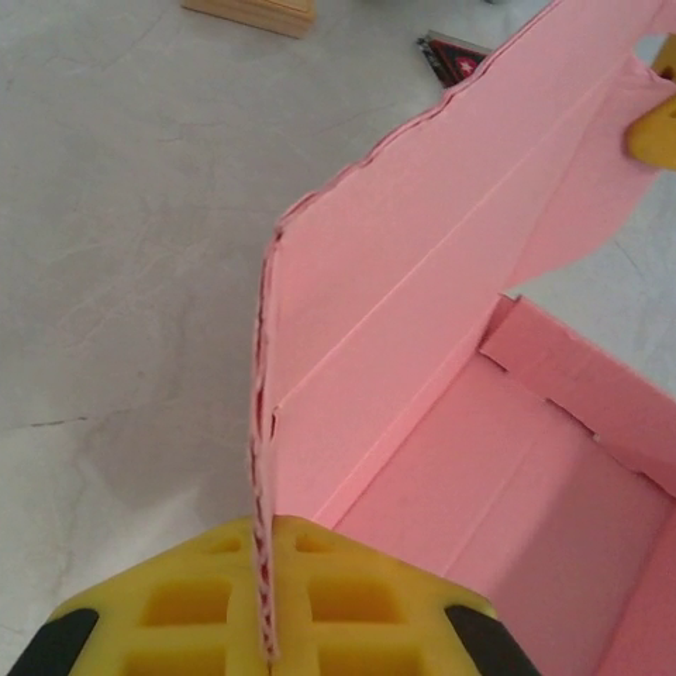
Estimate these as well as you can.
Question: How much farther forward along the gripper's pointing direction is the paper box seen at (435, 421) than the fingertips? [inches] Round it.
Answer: about 5 inches

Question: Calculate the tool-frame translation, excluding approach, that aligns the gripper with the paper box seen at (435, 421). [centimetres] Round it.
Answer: right: 7 centimetres; down: 6 centimetres

